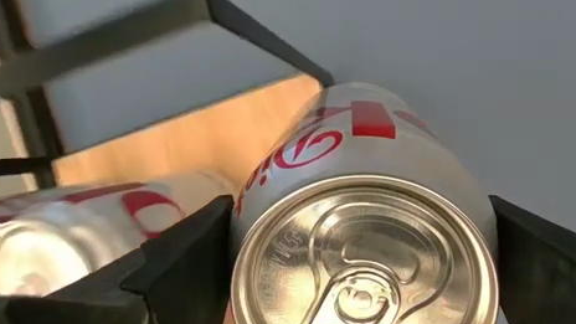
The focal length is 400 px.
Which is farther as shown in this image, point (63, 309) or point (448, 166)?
point (448, 166)

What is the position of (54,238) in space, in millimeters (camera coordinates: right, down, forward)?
(-84, 28, 153)

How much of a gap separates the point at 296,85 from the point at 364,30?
6.6 centimetres

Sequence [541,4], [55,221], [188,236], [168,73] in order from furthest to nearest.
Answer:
[168,73] → [541,4] → [55,221] → [188,236]

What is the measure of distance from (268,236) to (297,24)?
0.228m

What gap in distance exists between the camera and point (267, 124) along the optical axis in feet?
0.832

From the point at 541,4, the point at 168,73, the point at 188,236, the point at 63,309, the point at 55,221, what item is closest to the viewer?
the point at 63,309

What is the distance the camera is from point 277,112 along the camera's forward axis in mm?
253

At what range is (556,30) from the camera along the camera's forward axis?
0.776 ft

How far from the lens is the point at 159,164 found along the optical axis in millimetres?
283

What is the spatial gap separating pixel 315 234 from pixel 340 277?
11 mm

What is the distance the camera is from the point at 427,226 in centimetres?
8.4

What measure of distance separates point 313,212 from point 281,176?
0.012 metres

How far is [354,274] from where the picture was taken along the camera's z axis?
3.50 inches

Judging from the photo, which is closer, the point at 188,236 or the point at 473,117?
the point at 188,236

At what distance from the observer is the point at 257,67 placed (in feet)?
1.018

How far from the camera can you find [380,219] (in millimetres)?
86

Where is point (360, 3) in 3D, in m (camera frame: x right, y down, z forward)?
(0.050, -0.110, 0.271)

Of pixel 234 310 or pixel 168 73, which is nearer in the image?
pixel 234 310

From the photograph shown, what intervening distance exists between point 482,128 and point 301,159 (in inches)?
8.05

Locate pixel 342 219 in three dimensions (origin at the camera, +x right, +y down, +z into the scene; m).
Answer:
(0.012, 0.012, 0.087)

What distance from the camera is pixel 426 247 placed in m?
0.086

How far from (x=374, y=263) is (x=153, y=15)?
0.333 feet
